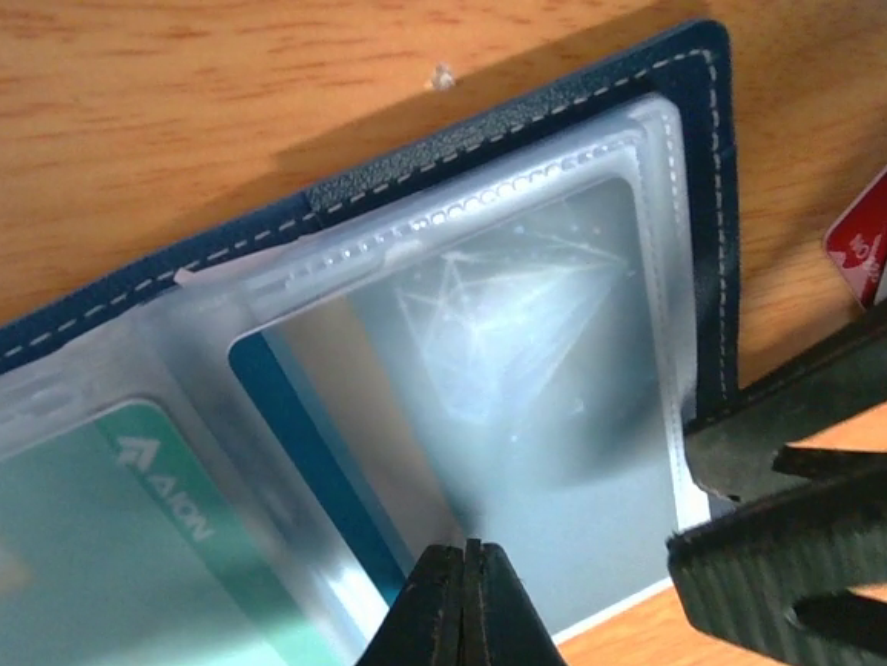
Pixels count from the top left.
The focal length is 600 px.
Which of the gripper's sides, left or right, faces the red VIP card at column 860, row 237 from the wrist camera's view?
(1) right
(2) left

1

An arrow in the image starts at the teal card at column 134, row 613 and ends at the red VIP card at column 860, row 237. Ignoring vertical movement, which way does it point, right or left?
(1) right
(2) left

1

If the photo is revealed on screen with a downward wipe, which of the teal card at column 134, row 613 or the red VIP card at column 860, row 237 shows up first?
(1) the teal card
(2) the red VIP card

2

Which side of the photo, top or bottom, should a crop start from so that the red VIP card at column 860, row 237 disappears before the teal card at column 134, row 613?
(1) top
(2) bottom

1

